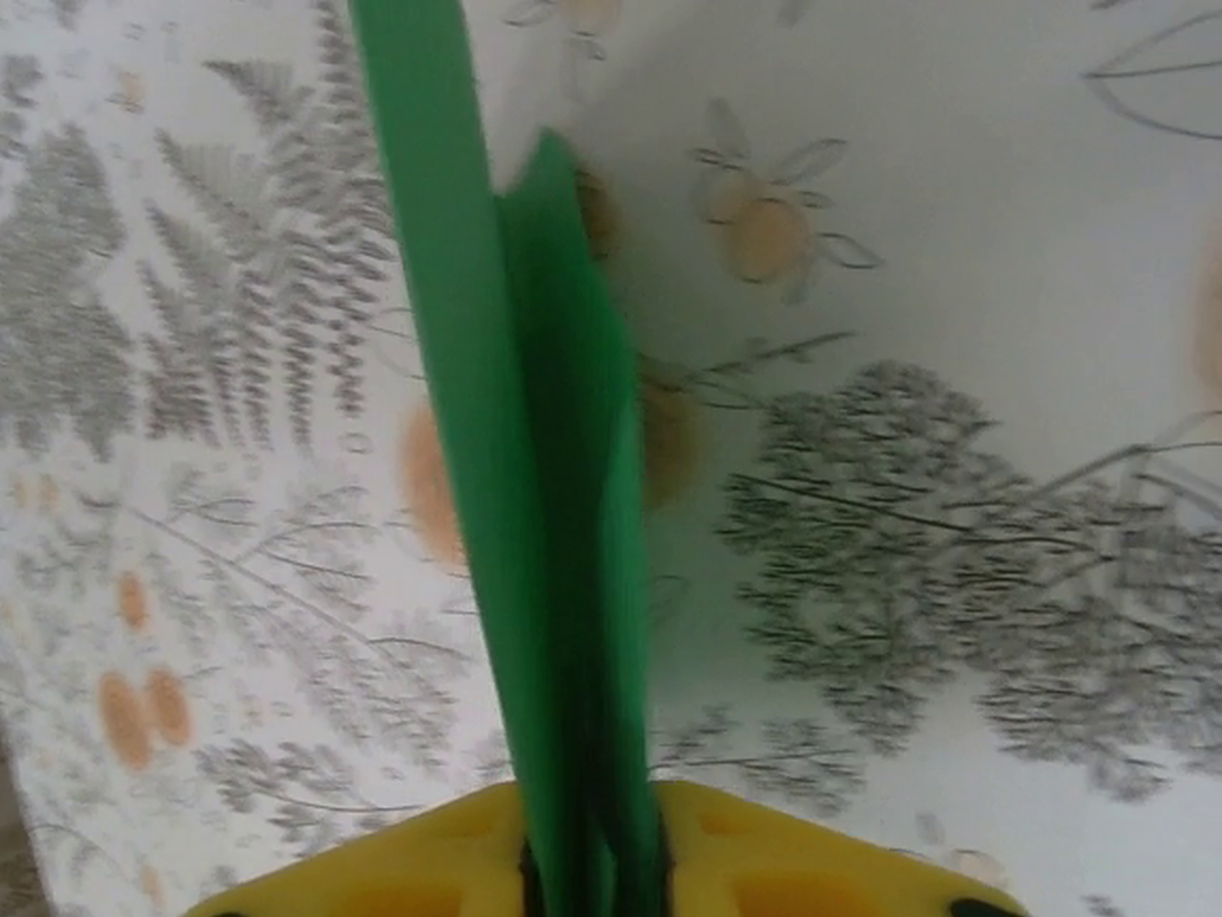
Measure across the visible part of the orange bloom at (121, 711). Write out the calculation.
Physical size ≈ 3.9 cm
Edges: (111, 671), (136, 771)
Apparent size = √((136 - 111)² + (771 - 671)²) = 103 px
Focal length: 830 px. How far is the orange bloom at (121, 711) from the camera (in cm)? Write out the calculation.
Distance from the camera = focal length × physical size / apparent size = 830 × 3.9 / 103 = 31.4 cm
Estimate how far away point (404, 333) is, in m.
0.18
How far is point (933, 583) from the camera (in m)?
0.12
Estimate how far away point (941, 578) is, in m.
0.12
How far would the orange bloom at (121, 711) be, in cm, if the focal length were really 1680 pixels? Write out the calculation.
Distance from the camera = focal length × physical size / apparent size = 1680 × 3.9 / 103 = 63.6 cm
